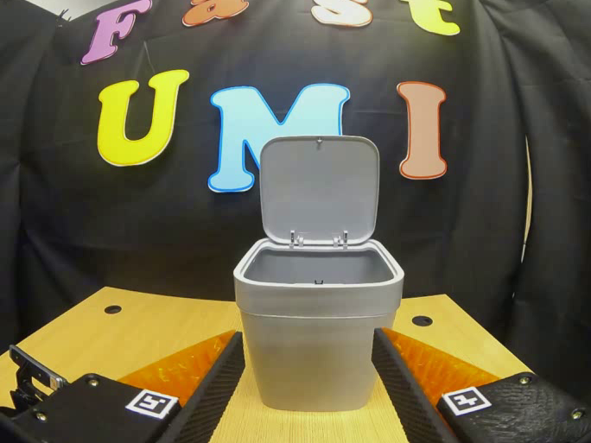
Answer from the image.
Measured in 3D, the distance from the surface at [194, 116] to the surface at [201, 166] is fifteen centimetres.
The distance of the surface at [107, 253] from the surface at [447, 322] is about one hundred one centimetres.
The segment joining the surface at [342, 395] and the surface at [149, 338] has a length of forty-four centimetres.
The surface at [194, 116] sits sixty-two centimetres from the camera.
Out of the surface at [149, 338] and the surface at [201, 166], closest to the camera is the surface at [149, 338].
